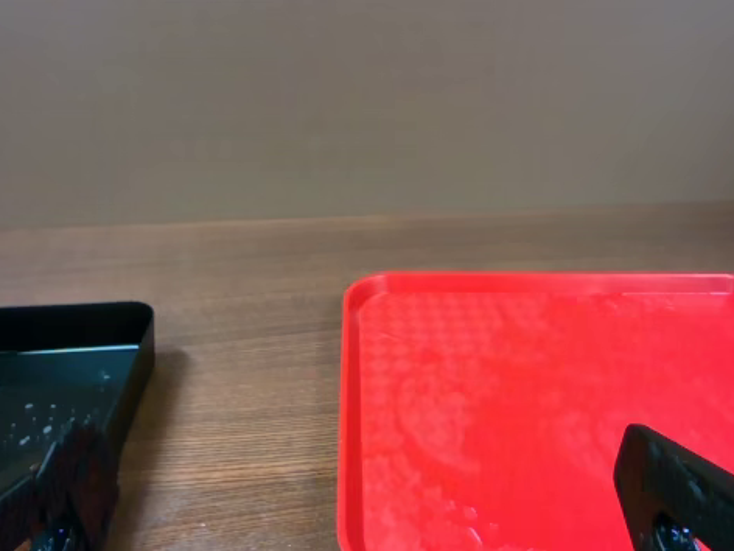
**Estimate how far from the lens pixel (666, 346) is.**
about 400 mm

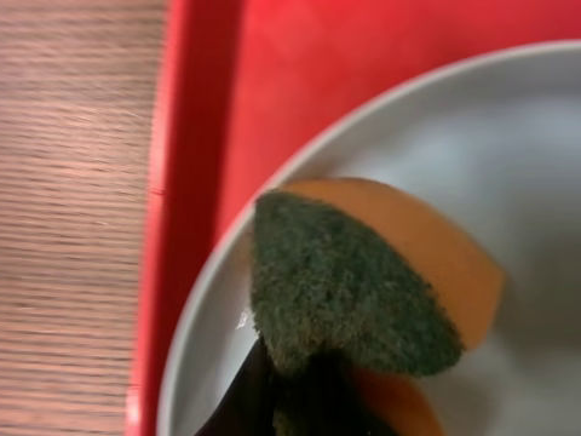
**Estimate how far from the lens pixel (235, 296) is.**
about 108 mm

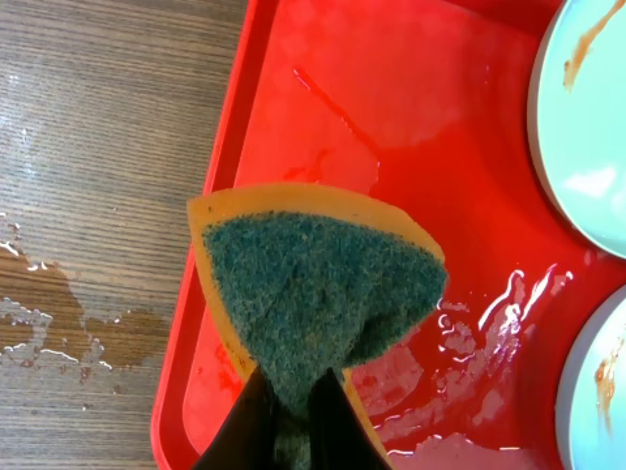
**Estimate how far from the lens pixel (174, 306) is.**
about 212 mm

